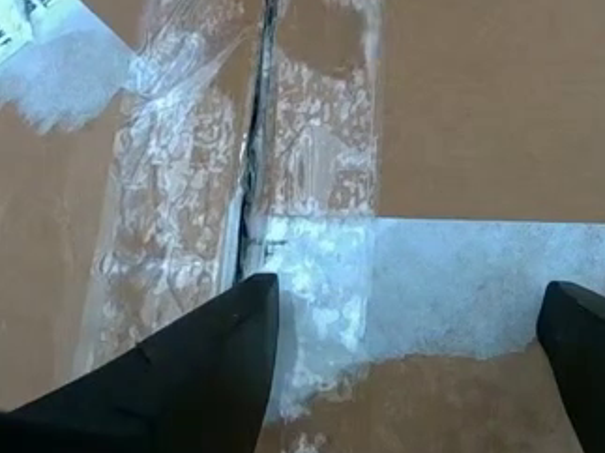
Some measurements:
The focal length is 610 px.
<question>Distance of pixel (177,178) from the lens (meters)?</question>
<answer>I'd estimate 0.125 meters.</answer>
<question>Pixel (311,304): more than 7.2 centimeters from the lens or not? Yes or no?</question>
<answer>yes</answer>
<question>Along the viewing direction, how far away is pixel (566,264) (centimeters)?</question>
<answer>Approximately 11.2 centimeters.</answer>
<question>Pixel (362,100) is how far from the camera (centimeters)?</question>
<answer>It's about 12.5 centimeters away.</answer>
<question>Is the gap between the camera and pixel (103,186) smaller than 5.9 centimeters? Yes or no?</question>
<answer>no</answer>
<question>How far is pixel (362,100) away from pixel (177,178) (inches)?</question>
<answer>It comes to 1.6 inches.</answer>
